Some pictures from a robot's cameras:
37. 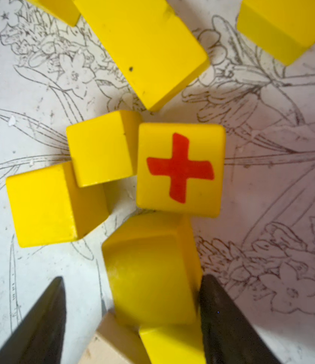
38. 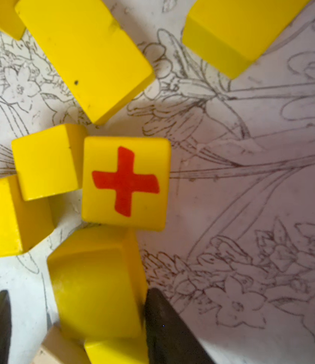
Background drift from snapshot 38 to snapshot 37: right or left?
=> right
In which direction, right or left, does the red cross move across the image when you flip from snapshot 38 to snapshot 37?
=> right
